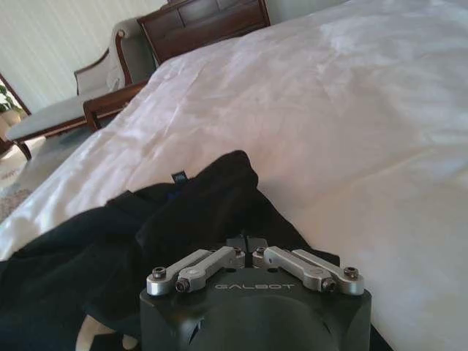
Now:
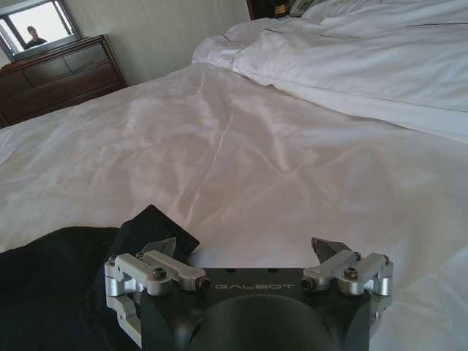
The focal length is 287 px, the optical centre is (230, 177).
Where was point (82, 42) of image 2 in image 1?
out of view
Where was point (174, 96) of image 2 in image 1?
[397, 11]
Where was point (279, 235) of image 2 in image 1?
out of view
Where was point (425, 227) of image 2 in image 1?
out of view
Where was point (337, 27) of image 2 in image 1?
out of view
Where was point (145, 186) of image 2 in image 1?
[427, 106]
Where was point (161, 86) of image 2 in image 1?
[355, 9]
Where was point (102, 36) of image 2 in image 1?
out of view
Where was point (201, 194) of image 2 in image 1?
out of view
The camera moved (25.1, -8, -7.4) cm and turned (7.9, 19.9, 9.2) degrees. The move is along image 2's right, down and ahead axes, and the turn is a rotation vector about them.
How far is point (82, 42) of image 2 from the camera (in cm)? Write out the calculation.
In image 1: out of view, so can't triangulate
Estimated depth ~ 248.9 cm
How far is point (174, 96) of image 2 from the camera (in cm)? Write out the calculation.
In image 1: (397, 11)
Lens distortion: small
With the camera's turn undone = (397, 11) rotated by (-7.9, -19.9, -9.2) degrees = (256, 62)
Disparity in x = 256 - 174 = 82 px
Pixels from centre = 256 - 230 = 26 px
Depth = (focal length * move right - pixels from centre * move ahead) / disparity = (287 * 25.1 - 26 * (-7.4)) / 82 = (7203.7 - (-192.4)) / 82 = 7396.1 / 82 = 90.2 cm
